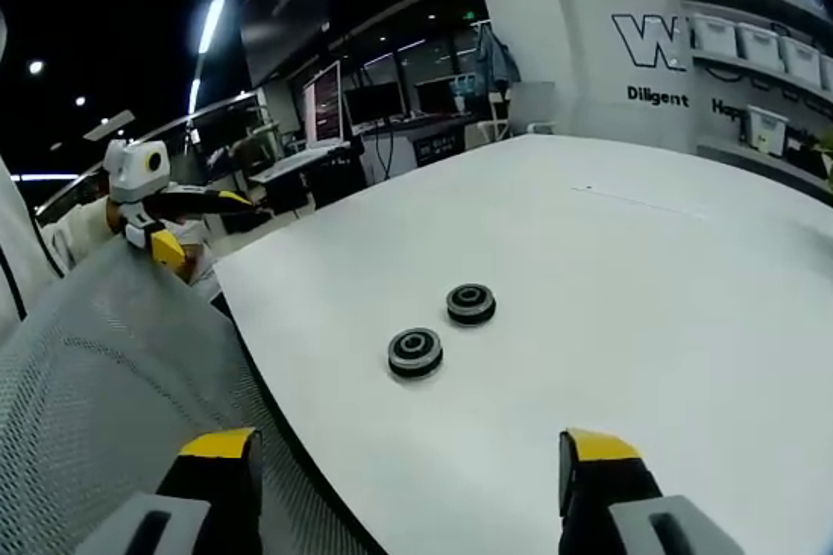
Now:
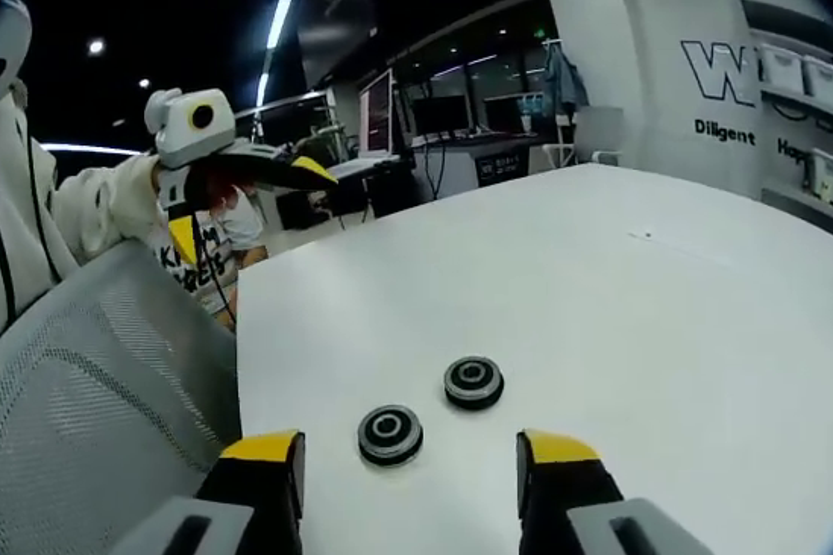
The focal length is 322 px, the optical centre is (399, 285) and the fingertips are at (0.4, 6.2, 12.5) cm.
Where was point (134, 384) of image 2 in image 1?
[144, 362]
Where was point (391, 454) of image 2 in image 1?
[420, 364]
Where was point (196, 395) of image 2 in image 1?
[204, 366]
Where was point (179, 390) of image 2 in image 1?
[186, 363]
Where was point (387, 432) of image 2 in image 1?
[414, 348]
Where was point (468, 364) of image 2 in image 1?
[465, 289]
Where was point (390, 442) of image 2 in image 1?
[417, 354]
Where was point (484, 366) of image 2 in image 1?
[478, 289]
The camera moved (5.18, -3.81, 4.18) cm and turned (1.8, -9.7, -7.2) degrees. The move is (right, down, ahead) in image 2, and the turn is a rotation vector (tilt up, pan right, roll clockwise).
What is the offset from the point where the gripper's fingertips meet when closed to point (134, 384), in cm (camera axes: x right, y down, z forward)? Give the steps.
Same point in image 1: (144, 362)
Lens distortion: too large to triangulate
Depth by eye ≈ 19.1 cm
Right of the camera ≈ -22.1 cm
Down from the camera ≈ 8.3 cm
Offset = (right, down, depth) - fingertips = (-22.1, 8.3, 19.1) - (0.4, 6.2, 12.5) = (-22.5, 2.1, 6.6) cm
If I closed now, would that point be between the fingertips? no
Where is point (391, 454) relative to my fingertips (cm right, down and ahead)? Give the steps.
Same point in image 1: (420, 364)
Lens distortion: noticeable, but triangulation still works here
Corrected for the turn = (420, 364) rotated by (-1.8, 9.7, 7.2) degrees = (465, 382)
Shift in x = 465 - 391 = 74 px
Pixels from centre = 465 - 399 = 66 px
Depth = (focal length * move right - pixels from centre * move ahead) / shift = (322 * 5.18 - 66 * 4.18) / 74 = (1667.96 - 275.88) / 74 = 1392.08 / 74 = 18.8 cm
Right of the camera ≈ -0.5 cm
Down from the camera ≈ 10.9 cm
Offset = (right, down, depth) - fingertips = (-0.5, 10.9, 18.8) - (0.4, 6.2, 12.5) = (-0.9, 4.7, 6.3) cm
If I closed now, would that point be between the fingertips? no
